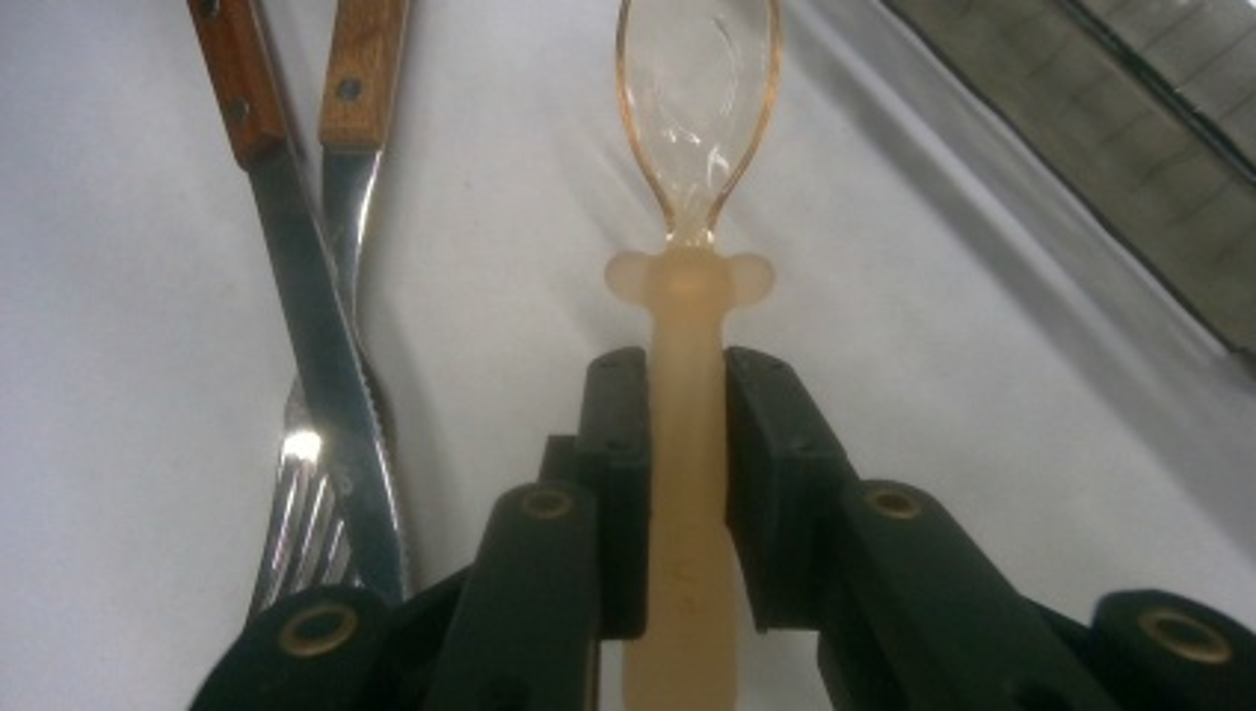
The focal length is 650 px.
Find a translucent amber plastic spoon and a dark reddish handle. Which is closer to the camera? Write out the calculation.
Translucent amber plastic spoon: at (700, 45), depth ~ 9.4 cm
Dark reddish handle: at (256, 114), depth ~ 13.3 cm
Comparison: 9.4 < 13.3
Closer: translucent amber plastic spoon
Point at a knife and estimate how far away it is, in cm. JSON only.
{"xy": [321, 333], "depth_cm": 12.8}
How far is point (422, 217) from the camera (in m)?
0.140
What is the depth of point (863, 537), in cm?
6.1
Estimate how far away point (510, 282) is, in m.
0.136
